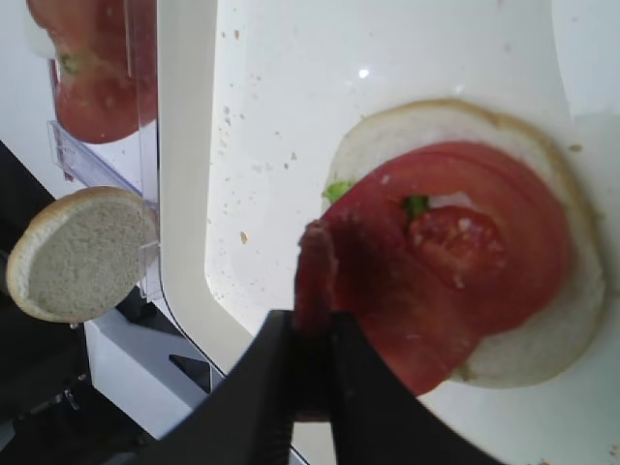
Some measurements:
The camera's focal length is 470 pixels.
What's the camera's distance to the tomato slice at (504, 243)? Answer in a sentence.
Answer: The tomato slice at (504, 243) appears at a camera distance of 122 millimetres.
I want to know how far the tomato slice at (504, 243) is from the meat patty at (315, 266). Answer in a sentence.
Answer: The distance of the tomato slice at (504, 243) from the meat patty at (315, 266) is about 50 millimetres.
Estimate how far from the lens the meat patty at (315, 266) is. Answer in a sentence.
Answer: The meat patty at (315, 266) appears at a camera distance of 112 millimetres.
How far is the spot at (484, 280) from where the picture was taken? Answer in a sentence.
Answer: In camera coordinates, the spot at (484, 280) has a depth of 128 millimetres.
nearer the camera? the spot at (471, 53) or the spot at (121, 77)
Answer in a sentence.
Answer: When the spot at (471, 53) and the spot at (121, 77) are compared by distance to the camera, the closer is the spot at (471, 53).
